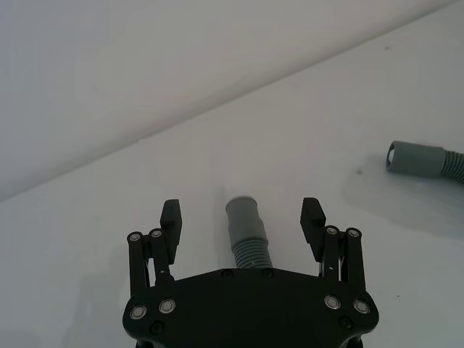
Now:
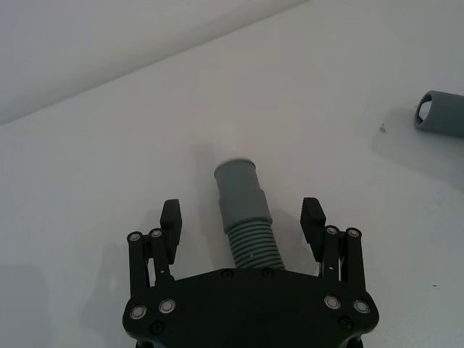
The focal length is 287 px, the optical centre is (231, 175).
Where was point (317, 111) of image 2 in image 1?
[304, 160]
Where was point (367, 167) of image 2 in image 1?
[345, 203]
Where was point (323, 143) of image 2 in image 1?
[309, 185]
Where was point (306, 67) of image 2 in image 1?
[296, 126]
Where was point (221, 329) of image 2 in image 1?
on the gripper
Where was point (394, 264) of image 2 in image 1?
[364, 278]
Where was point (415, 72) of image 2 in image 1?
[389, 125]
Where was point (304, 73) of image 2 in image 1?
[295, 130]
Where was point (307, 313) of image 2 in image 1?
on the gripper
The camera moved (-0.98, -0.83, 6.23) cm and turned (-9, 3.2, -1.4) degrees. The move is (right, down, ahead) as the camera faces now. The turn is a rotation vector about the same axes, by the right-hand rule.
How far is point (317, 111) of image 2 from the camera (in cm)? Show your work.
Match in image 1: (304, 160)
Lens distortion: small
Corrected for the turn = (304, 160) rotated by (9, -3.2, 1.4) degrees = (289, 116)
Disparity in x = 289 − 317 = -28 px
Pixels from centre = 289 − 231 = 58 px
Depth = (focal length × move right − pixels from centre × move ahead) ÷ disparity = (287 × (-0.98) − 58 × 6.23) ÷ (-28) = (-281.26 − 361.34) ÷ (-28) = -642.6 ÷ (-28) = 22.9 cm
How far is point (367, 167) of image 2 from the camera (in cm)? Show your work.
Match in image 1: (345, 203)
Lens distortion: small
Corrected for the turn = (345, 203) rotated by (9, -3.2, 1.4) degrees = (326, 160)
Disparity in x = 326 − 367 = -41 px
Pixels from centre = 326 − 231 = 95 px
Depth = (focal length × move right − pixels from centre × move ahead) ÷ disparity = (287 × (-0.98) − 95 × 6.23) ÷ (-41) = (-281.26 − 591.85) ÷ (-41) = -873.11 ÷ (-41) = 21.3 cm
